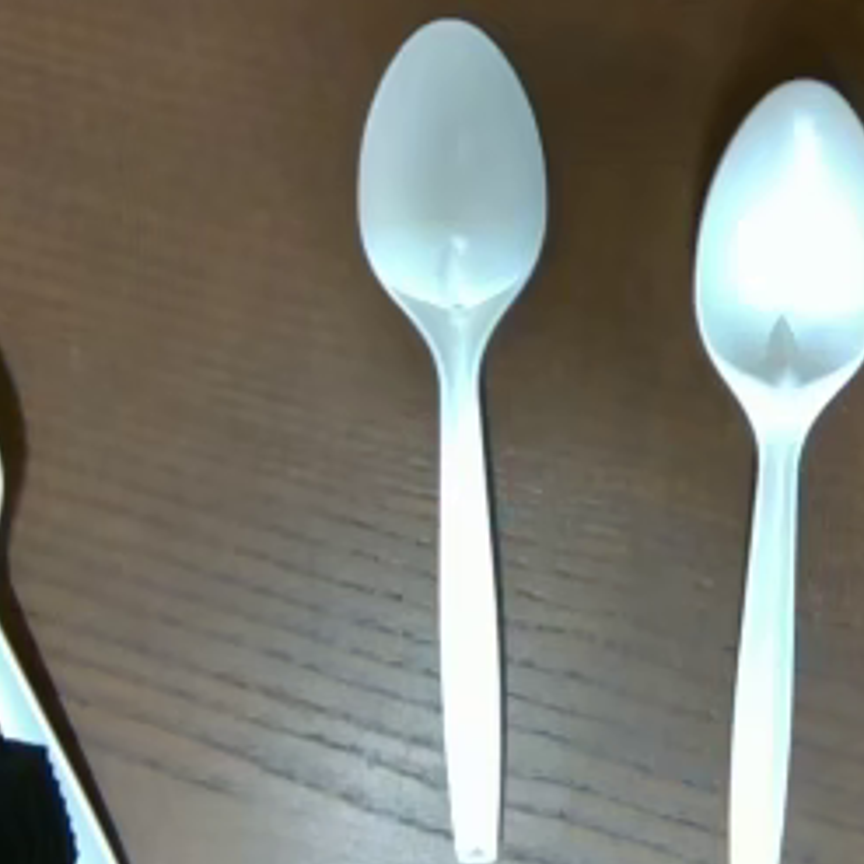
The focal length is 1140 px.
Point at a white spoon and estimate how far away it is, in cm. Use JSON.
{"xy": [449, 145], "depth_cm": 22.3}
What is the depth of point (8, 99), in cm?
23.1
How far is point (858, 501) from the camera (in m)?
0.231
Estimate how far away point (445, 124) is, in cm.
22.4
